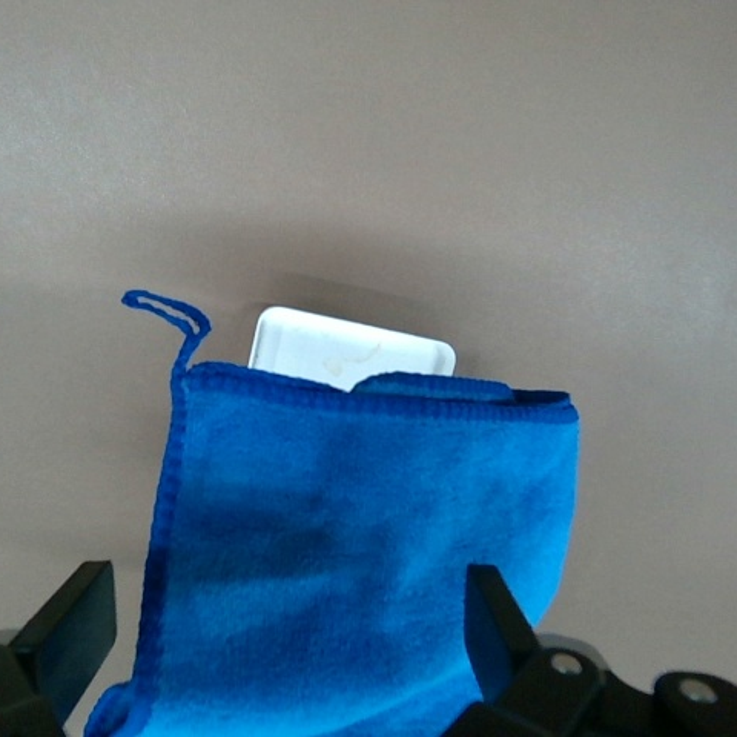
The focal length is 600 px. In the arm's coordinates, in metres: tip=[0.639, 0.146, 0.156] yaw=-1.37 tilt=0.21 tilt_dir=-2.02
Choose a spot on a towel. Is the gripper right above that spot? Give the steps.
Towel: at (324, 513)
Where the gripper would land: (289, 600)
Gap right in the picture ≈ 0.012 m
Gap up in the picture ≈ 0.022 m
Picture right, in the arm's axes = (cos(yaw), sin(yaw)) = (cos(-1.37), sin(-1.37)) = (0.199, -0.980)
Picture up, in the arm's axes = (-sin(yaw), cos(yaw)) = (0.980, 0.199)
Move = gap right × picture right + gap up × picture up = 0.012 × (0.199, -0.980) + 0.022 × (0.980, 0.199) = (0.024, -0.007) m
Goal = tip + move = (0.639, 0.146) + (0.024, -0.007) = (0.663, 0.139) m
Length of the move = √(0.024² + (-0.007)²) = 0.025 m
Lined up (within 0.02 m)? 0.025 ≥ 0.02, so no
